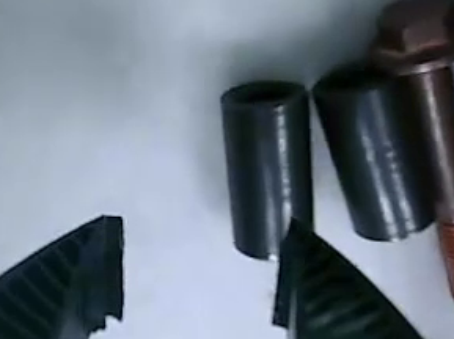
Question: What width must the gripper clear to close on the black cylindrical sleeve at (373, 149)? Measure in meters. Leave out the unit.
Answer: 0.018

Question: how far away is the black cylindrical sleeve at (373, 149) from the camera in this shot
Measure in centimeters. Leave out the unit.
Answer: 14.3

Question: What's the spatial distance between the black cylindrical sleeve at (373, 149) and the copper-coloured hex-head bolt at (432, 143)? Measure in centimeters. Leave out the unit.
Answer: 1.3

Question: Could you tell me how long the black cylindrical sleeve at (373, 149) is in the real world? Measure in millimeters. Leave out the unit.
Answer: 38

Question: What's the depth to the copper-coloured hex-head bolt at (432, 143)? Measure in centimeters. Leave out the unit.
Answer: 14.4

